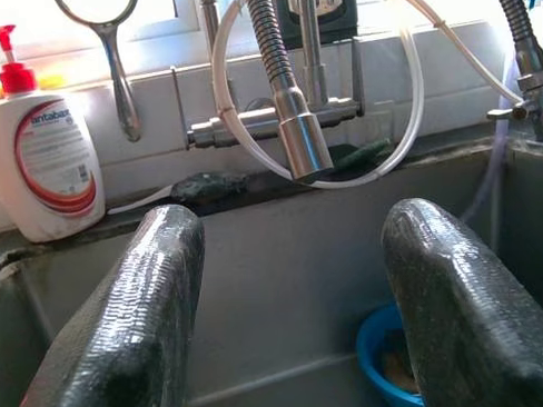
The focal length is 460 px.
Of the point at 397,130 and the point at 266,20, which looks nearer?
the point at 266,20

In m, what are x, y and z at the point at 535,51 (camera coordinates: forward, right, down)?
(0.305, 0.185, -0.107)

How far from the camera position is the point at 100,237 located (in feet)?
1.310

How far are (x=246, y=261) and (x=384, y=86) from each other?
0.809 ft

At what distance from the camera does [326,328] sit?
0.486 m

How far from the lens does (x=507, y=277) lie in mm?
68

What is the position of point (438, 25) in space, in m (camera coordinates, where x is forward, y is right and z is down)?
(0.415, 0.159, -0.171)

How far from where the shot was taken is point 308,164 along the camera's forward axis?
229 millimetres

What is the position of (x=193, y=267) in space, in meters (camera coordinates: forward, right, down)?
(0.086, -0.016, 0.013)

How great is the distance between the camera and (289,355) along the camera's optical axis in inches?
18.99

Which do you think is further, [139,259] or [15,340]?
[15,340]

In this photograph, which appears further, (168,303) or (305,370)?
(305,370)

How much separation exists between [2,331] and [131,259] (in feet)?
1.070

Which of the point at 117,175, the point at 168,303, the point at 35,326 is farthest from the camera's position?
the point at 117,175

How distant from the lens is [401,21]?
0.473m

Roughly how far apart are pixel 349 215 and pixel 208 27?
23.0 cm

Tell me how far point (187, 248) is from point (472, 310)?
50 mm

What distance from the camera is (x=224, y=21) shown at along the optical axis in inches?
15.17

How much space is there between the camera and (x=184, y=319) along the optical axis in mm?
77

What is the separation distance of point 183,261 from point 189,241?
0.010m

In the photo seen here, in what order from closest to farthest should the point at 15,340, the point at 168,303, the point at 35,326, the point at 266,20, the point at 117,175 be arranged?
1. the point at 168,303
2. the point at 266,20
3. the point at 15,340
4. the point at 35,326
5. the point at 117,175

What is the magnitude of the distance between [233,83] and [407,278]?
0.359m

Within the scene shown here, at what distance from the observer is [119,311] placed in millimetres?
61
